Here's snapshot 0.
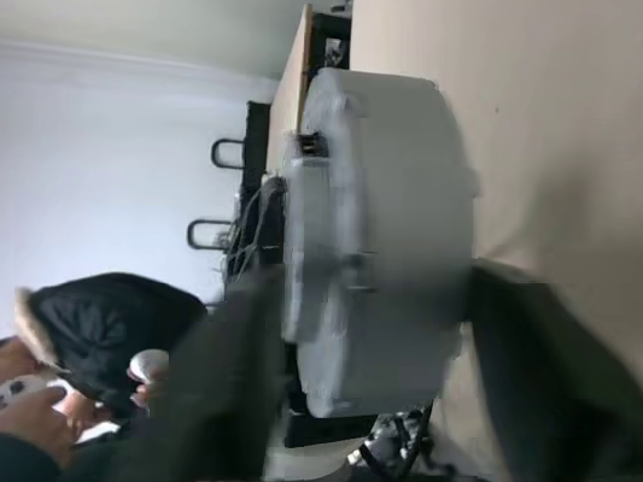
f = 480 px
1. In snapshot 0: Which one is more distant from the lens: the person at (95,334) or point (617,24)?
In terms of distance to the camera, between the person at (95,334) and point (617,24) the larger belongs to the person at (95,334).
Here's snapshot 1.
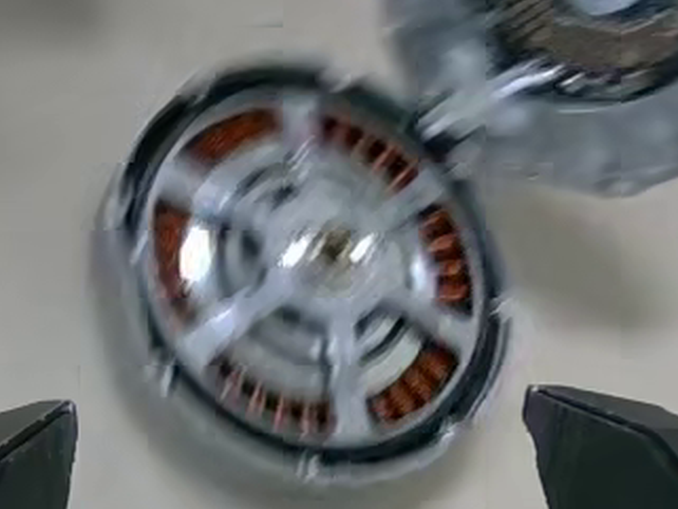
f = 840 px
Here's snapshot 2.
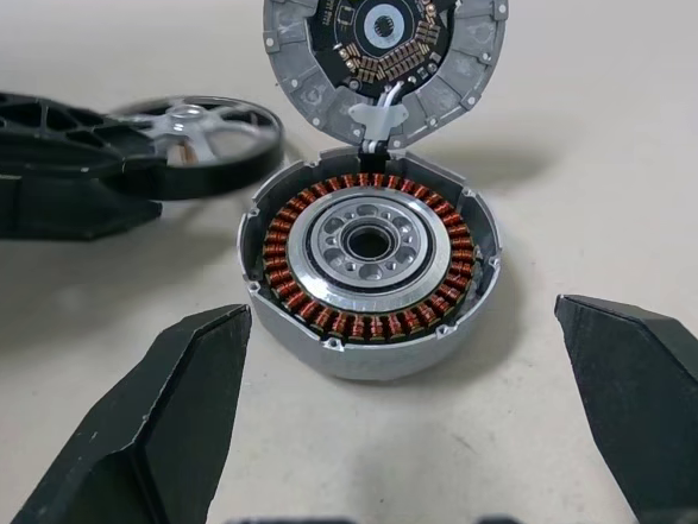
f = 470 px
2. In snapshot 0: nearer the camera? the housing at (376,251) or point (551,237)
Measured from the camera, the closer of the housing at (376,251) and point (551,237) is the housing at (376,251).
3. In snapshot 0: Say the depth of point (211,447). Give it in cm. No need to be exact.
The range from the camera to point (211,447) is 7 centimeters.
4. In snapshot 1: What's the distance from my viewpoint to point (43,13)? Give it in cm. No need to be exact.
Point (43,13) has a depth from the camera of 19 centimeters.
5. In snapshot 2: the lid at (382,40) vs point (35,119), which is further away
Of the two, the lid at (382,40) and point (35,119), the farther is the lid at (382,40).
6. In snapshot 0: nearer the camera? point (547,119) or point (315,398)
Comparing how far point (547,119) and point (315,398) are from the camera, the nearer is point (315,398).
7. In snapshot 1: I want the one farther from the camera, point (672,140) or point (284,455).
Of point (672,140) and point (284,455), the one sitting further away is point (672,140).
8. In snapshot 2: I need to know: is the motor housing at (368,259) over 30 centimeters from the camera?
Nope
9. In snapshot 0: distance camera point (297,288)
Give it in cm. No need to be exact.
Point (297,288) is at a depth of 10 centimeters.
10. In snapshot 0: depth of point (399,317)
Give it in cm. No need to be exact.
The estimated depth of point (399,317) from the camera is 9 centimeters.
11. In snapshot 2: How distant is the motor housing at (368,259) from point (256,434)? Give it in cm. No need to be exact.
As the crow flies, point (256,434) to the motor housing at (368,259) is 7 centimeters.
